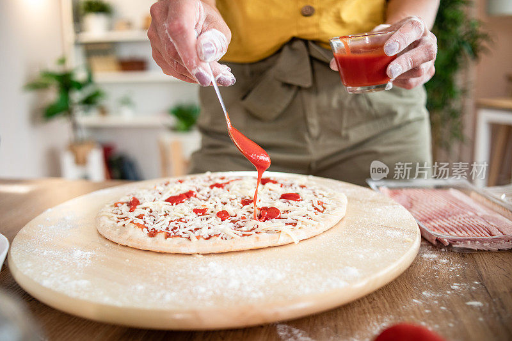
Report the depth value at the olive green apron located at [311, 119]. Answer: ~98.3 cm
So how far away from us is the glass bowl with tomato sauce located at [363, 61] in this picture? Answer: ~77.1 cm
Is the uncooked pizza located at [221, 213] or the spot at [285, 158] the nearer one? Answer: the uncooked pizza located at [221, 213]
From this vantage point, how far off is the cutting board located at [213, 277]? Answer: ~59.9 cm
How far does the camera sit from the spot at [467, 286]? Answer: ~61.7 cm
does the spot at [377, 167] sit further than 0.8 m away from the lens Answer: yes
